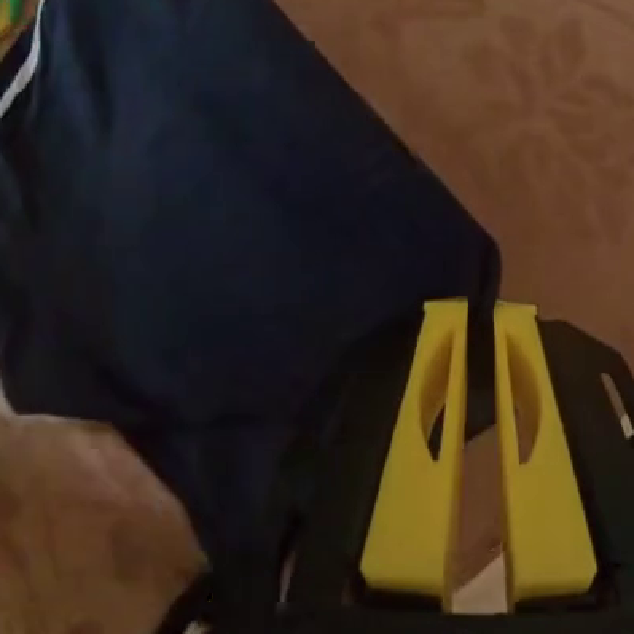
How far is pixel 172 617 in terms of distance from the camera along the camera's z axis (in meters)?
0.365

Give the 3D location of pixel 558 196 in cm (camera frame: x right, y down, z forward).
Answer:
(19.8, -10.4, 33.0)

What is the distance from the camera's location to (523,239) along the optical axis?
1.093 ft

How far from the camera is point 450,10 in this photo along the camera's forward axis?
0.360m

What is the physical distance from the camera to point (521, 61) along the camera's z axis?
0.345 meters

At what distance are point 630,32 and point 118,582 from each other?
74.4 centimetres

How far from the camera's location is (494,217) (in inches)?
13.33

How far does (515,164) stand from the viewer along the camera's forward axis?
13.36 inches

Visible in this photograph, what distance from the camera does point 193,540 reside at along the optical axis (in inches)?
14.37

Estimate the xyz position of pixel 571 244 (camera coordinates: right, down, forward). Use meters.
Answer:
(0.207, -0.062, 0.326)

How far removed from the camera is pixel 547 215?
13.04 inches

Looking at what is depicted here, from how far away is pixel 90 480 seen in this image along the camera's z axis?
39.1 centimetres

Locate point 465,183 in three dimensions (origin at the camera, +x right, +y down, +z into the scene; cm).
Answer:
(11.8, -11.1, 34.6)

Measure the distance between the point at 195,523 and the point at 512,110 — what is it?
44.5 cm
